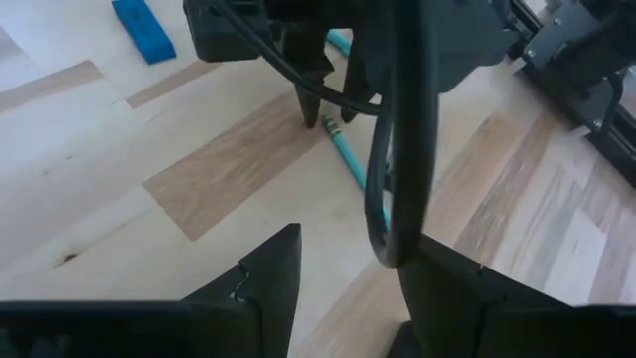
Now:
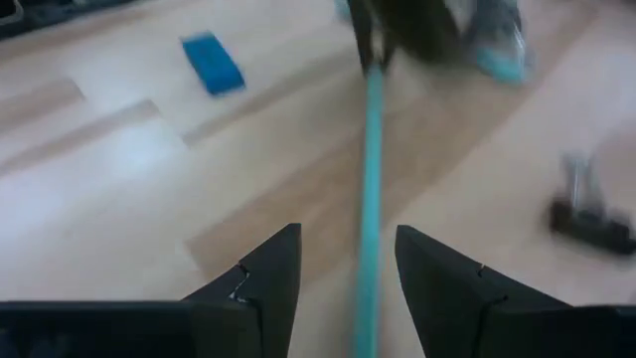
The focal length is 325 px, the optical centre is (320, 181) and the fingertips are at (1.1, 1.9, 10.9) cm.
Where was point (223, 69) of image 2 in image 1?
[157, 40]
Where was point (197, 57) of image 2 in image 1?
[130, 23]
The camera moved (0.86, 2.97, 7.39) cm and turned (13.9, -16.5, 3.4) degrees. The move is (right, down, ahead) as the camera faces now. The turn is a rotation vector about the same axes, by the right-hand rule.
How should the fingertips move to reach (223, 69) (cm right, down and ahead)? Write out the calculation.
Match in image 1: (157, 40)
Lens distortion: small
Corrected for the turn = (157, 40) rotated by (-13.9, 16.5, -3.4) degrees = (264, 141)
Disparity in y = 141 - 69 = 72 px
Pixels from centre = 141 - 181 = -40 px
Depth = (focal length * move down - pixels from centre * move ahead) / disparity = (325 * 2.97 - (-40) * 7.39) / 72 = (965.25 - (-295.6)) / 72 = 1260.85 / 72 = 17.5 cm
Right of the camera = (x - centre x) * depth / focal length = (223 - 320) * 17.5 / 325 = -5.2 cm
Down from the camera = (y - centre y) * depth / focal length = (69 - 181) * 17.5 / 325 = -6.0 cm
Offset = (right, down, depth) - fingertips = (-5.2, -6.0, 17.5) - (1.1, 1.9, 10.9) = (-6.3, -7.9, 6.6) cm
Between the fingers? no
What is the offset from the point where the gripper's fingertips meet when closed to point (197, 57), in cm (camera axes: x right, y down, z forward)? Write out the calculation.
Match in image 1: (130, 23)
Lens distortion: small
Corrected for the turn = (130, 23) rotated by (-13.9, 16.5, -3.4) degrees = (244, 130)
Disparity in y = 130 - 57 = 73 px
Pixels from centre = 130 - 181 = -51 px
Depth = (focal length * move down - pixels from centre * move ahead) / disparity = (325 * 2.97 - (-51) * 7.39) / 73 = (965.25 - (-376.89)) / 73 = 1342.14 / 73 = 18.4 cm
Right of the camera = (x - centre x) * depth / focal length = (197 - 320) * 18.4 / 325 = -7.0 cm
Down from the camera = (y - centre y) * depth / focal length = (57 - 181) * 18.4 / 325 = -7.0 cm
Offset = (right, down, depth) - fingertips = (-7.0, -7.0, 18.4) - (1.1, 1.9, 10.9) = (-8.1, -8.9, 7.5) cm
Between the fingers? no
